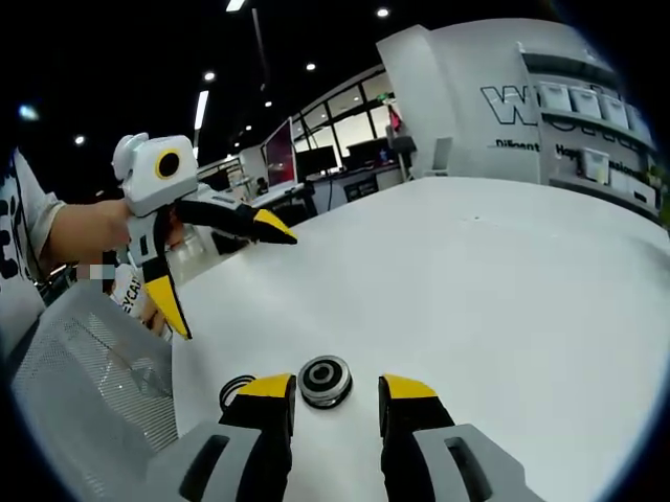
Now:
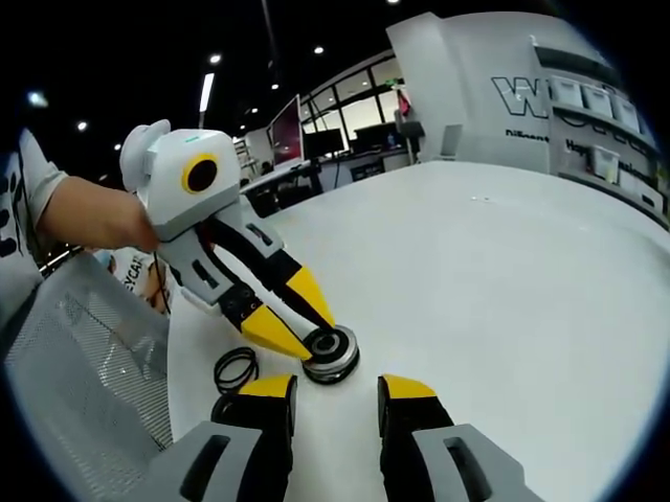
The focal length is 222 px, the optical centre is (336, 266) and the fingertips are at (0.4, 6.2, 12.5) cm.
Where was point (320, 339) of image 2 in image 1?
[316, 369]
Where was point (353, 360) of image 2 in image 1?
[347, 387]
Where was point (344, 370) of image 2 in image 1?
[339, 396]
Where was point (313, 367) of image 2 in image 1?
[310, 394]
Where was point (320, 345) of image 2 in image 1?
[316, 375]
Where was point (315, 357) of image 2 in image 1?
[312, 385]
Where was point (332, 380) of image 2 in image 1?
[328, 405]
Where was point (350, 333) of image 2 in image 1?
[343, 363]
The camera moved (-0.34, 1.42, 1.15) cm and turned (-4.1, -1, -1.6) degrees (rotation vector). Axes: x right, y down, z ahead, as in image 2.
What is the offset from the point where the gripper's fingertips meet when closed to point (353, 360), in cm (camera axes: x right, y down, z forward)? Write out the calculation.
Same point in image 1: (347, 387)
Lens distortion: too large to triangulate
Estimated depth ~ 14.0 cm
Right of the camera ~ 1.1 cm
Down from the camera ~ 6.3 cm
From the fingertips = (right, down, depth) - fingertips = (1.1, 6.3, 14.0) - (0.4, 6.2, 12.5) = (0.7, 0.1, 1.5) cm
Would closing now pinch that exact spot? maybe
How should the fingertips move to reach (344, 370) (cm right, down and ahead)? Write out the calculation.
Same point in image 1: (339, 396)
Lens distortion: too large to triangulate
Estimated depth ~ 13.6 cm
Right of the camera ~ 0.5 cm
Down from the camera ~ 6.9 cm
From the fingertips = (right, down, depth) - fingertips = (0.5, 6.9, 13.6) - (0.4, 6.2, 12.5) = (0.1, 0.7, 1.1) cm
Would closing now pinch that exact spot? maybe
